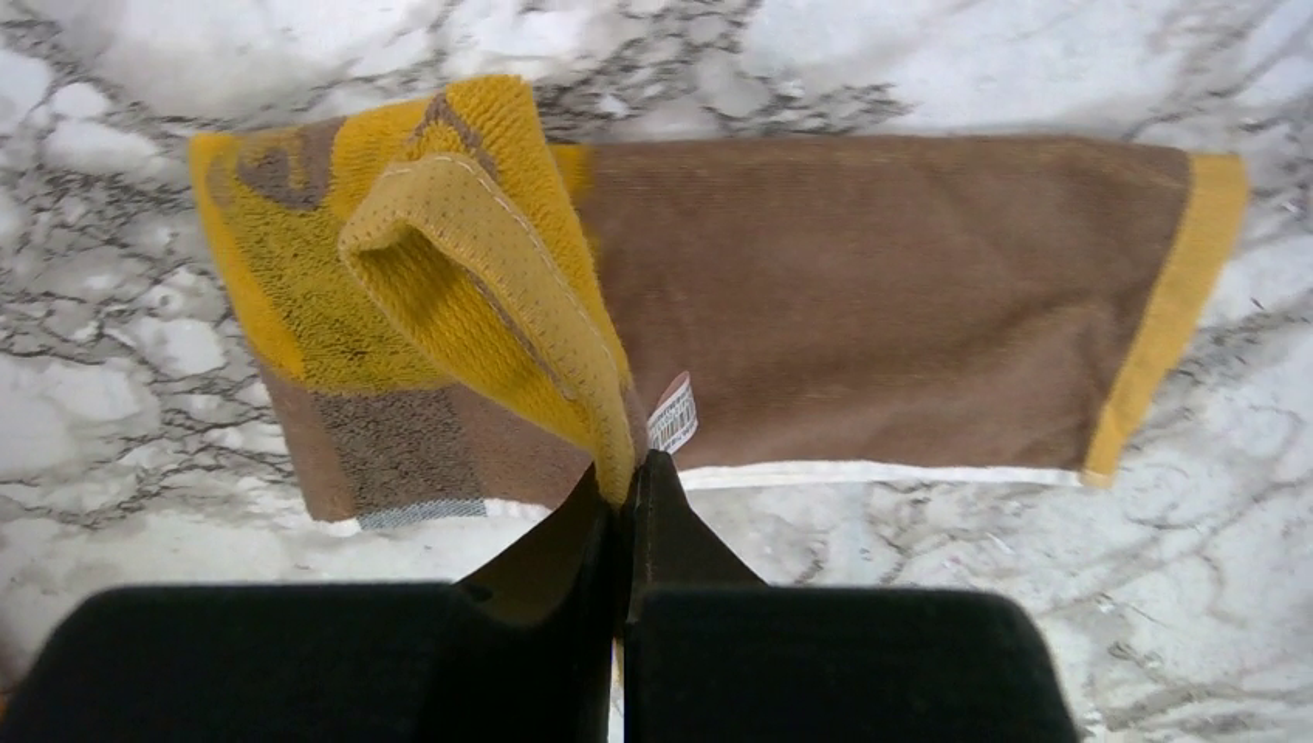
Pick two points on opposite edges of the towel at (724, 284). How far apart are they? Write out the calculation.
Physical span ≈ 32.7 cm
Edge pixels: (237, 313), (1226, 255)
Span in pixels = √((1226 - 237)² + (313 - 255)²) = 991 px
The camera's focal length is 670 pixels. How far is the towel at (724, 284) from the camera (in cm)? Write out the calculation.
Distance = focal length · physical span / span in pixels = 670 · 32.7 / 991 = 22.1 cm
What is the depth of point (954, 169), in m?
0.211
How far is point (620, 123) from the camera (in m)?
0.209
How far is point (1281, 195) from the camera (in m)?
0.220
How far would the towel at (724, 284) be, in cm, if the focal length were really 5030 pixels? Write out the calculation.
Distance = focal length · physical span / span in pixels = 5030 · 32.7 / 991 = 166.0 cm
